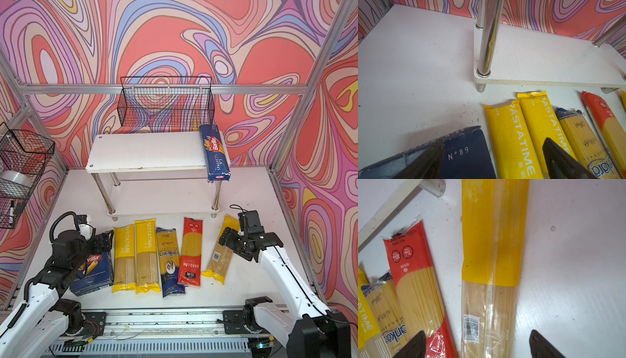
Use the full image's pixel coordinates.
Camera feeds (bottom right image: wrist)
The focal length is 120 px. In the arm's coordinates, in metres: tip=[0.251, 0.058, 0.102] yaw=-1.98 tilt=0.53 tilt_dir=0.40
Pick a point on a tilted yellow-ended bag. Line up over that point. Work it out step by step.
Tilted yellow-ended bag: at (492, 255)
Spot straight below the gripper: (493, 305)
Gap right in the picture ≈ -0.002 m
Gap up in the picture ≈ 0.060 m
Picture right, in the arm's axes = (cos(yaw), sin(yaw)) = (cos(-1.98), sin(-1.98)) = (-0.398, -0.917)
Picture up, in the arm's axes = (-sin(yaw), cos(yaw)) = (0.917, -0.398)
Move = gap right * picture right + gap up * picture up = -0.002 * (-0.398, -0.917) + 0.060 * (0.917, -0.398) = (0.056, -0.022) m
Goal = tip + move = (0.251, 0.058) + (0.056, -0.022) = (0.307, 0.036) m
Distance to move = sqrt(0.056^2 + (-0.022)^2) = 0.060 m
Lined up to begin with (within 0.02 m)? 0.060 >= 0.02, so no
